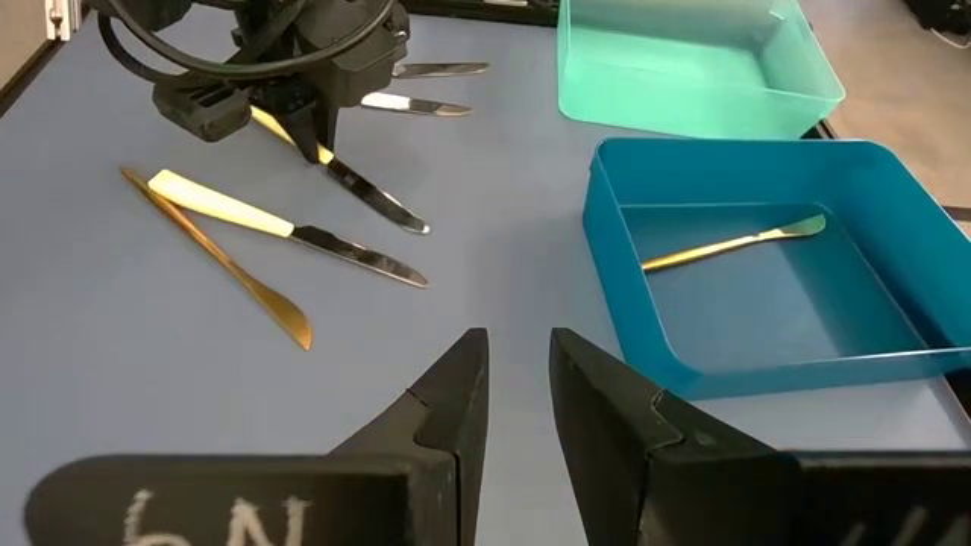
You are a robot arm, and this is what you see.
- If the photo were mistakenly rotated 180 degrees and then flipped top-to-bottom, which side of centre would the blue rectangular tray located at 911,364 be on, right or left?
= left
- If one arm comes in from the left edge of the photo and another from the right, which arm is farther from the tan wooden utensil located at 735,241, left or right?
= left
